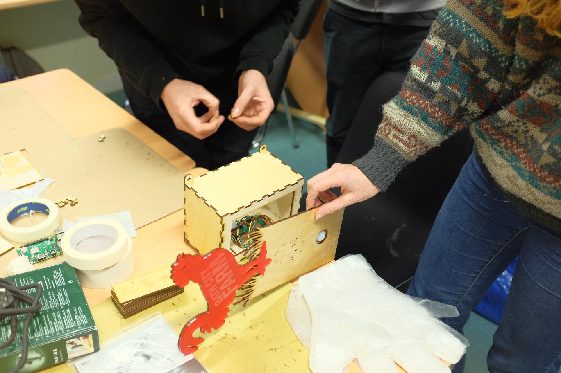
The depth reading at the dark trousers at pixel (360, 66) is one thousand seven hundred forty-six millimetres.
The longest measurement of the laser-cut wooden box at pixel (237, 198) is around one hundred ninety-four millimetres.
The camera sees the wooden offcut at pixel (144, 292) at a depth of nine hundred eleven millimetres.
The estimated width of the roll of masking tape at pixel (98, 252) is one hundred fifteen millimetres.
